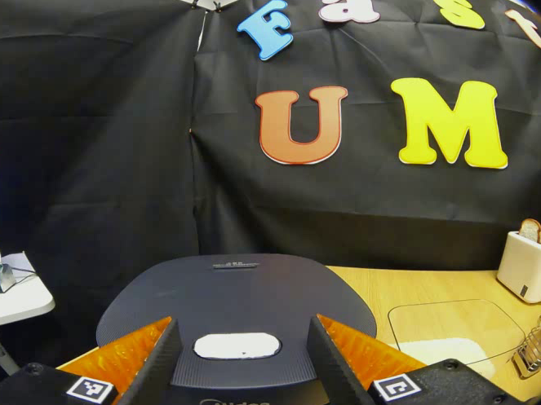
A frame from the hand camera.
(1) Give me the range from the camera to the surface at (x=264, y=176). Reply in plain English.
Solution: The z-distance from the camera to the surface at (x=264, y=176) is 80.7 cm.
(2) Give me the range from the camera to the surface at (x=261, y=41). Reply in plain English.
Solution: The z-distance from the camera to the surface at (x=261, y=41) is 81.9 cm.
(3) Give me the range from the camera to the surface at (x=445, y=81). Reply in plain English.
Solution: The z-distance from the camera to the surface at (x=445, y=81) is 53.7 cm.
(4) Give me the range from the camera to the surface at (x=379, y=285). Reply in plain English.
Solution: The z-distance from the camera to the surface at (x=379, y=285) is 58.2 cm.
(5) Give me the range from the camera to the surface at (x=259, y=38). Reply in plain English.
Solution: The z-distance from the camera to the surface at (x=259, y=38) is 81.9 cm.
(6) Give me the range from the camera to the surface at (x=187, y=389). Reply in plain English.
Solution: The z-distance from the camera to the surface at (x=187, y=389) is 9.1 cm.
